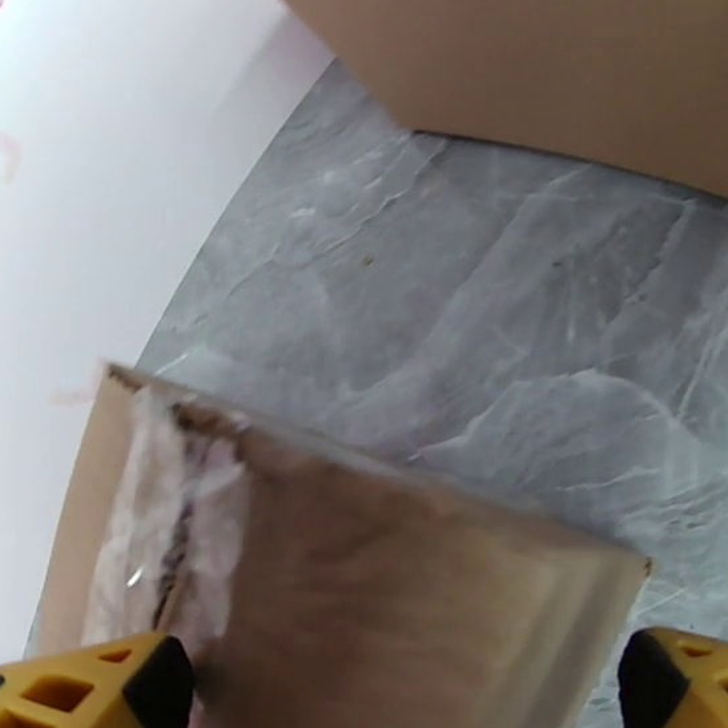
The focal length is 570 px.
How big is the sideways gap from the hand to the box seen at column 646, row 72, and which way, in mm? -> right by 88 mm
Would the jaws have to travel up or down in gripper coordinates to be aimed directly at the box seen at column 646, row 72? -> up
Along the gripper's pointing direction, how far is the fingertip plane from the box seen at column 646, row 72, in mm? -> 147 mm
